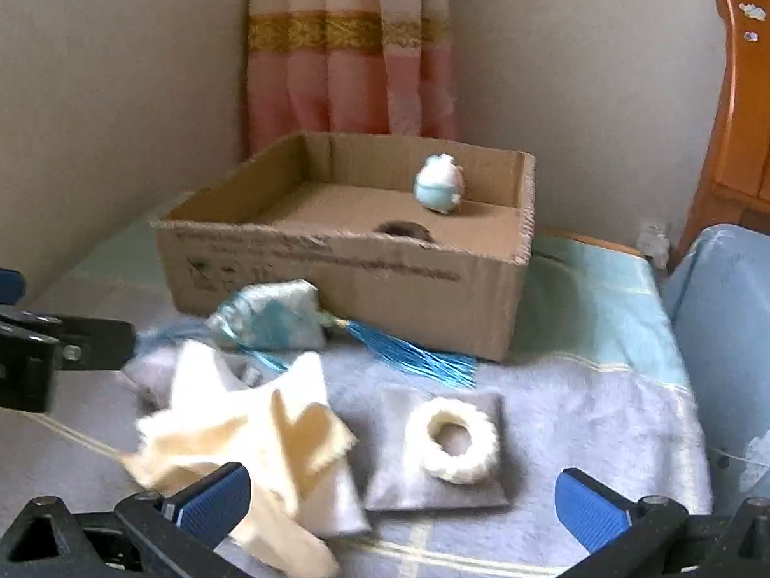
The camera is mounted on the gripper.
- What horizontal direction, left or right, takes the small blue-and-white plush toy to the cardboard box at (298, 211) in this picture?
- Left.
- Assess: is the small blue-and-white plush toy too wide for a finger spread of 0.1 m? (yes/no)
- No.
